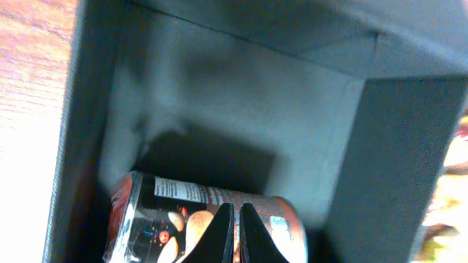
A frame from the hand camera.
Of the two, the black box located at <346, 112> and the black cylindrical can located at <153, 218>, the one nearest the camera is the black cylindrical can.
